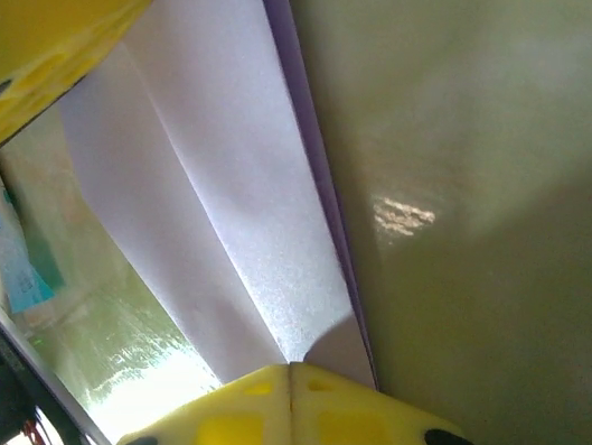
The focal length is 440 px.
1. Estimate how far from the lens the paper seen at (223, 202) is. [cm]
9.4 cm
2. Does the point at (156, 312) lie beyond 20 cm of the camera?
Nope
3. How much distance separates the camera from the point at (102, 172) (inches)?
5.1 in
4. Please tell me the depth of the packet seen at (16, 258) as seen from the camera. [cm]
19.7 cm
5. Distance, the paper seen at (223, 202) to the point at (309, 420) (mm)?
47 mm
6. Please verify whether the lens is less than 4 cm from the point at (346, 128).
Nope
